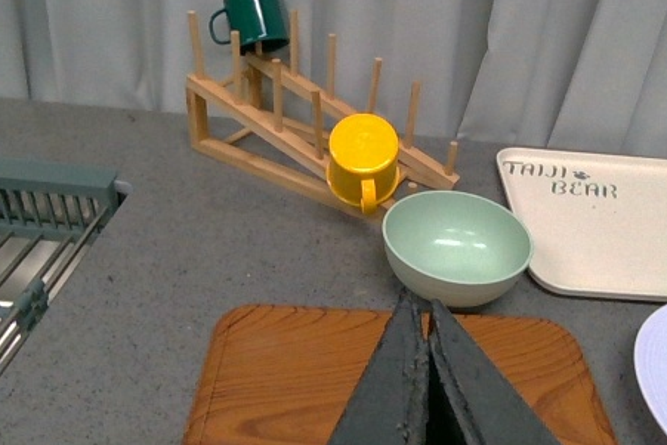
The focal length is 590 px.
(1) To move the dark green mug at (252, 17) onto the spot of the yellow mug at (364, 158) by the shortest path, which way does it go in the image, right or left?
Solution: right
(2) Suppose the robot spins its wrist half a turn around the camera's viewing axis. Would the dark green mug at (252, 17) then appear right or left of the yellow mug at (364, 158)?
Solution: right
